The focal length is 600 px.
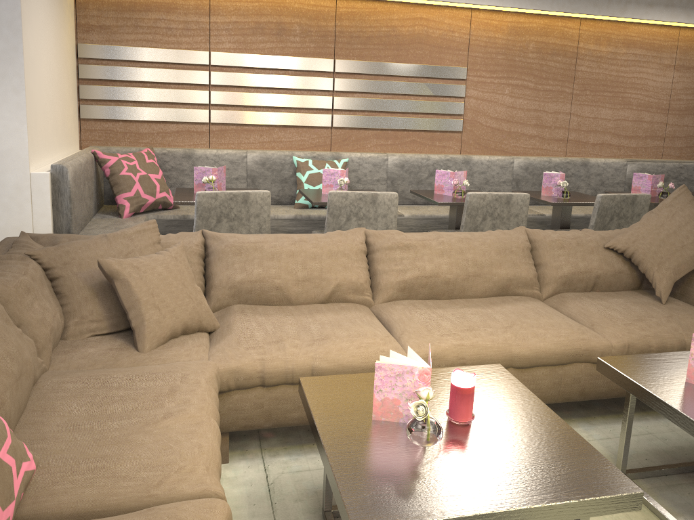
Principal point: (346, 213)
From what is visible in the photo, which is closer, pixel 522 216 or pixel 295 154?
pixel 522 216

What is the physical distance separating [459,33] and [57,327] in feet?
12.2

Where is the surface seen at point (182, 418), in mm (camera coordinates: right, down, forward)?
(-426, 533, 1555)

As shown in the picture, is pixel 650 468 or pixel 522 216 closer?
pixel 650 468

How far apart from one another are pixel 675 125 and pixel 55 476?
5482 mm

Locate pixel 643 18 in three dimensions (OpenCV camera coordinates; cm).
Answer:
(237, -156, 480)

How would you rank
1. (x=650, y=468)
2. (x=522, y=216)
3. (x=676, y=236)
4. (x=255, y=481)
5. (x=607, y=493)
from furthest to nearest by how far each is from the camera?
(x=522, y=216) → (x=676, y=236) → (x=650, y=468) → (x=255, y=481) → (x=607, y=493)

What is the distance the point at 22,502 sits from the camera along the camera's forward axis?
4.04 feet

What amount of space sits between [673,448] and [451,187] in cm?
202

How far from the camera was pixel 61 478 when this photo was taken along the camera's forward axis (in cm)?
129

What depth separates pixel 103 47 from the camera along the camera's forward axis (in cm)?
406

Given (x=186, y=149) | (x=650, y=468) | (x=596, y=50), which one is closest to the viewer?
(x=650, y=468)

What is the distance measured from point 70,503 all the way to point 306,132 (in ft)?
11.5

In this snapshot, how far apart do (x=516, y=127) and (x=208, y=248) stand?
10.7ft

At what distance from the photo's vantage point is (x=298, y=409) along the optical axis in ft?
6.59

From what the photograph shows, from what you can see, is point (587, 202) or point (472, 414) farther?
point (587, 202)

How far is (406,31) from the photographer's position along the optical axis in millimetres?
4551

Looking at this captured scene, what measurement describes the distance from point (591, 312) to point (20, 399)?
2.09 meters

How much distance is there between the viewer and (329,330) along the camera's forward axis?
2197mm

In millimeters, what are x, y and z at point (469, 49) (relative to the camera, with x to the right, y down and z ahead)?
(960, -1281, 4700)

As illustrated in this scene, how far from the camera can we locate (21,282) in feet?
6.03

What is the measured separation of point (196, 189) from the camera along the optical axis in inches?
139

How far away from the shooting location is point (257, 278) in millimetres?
2364
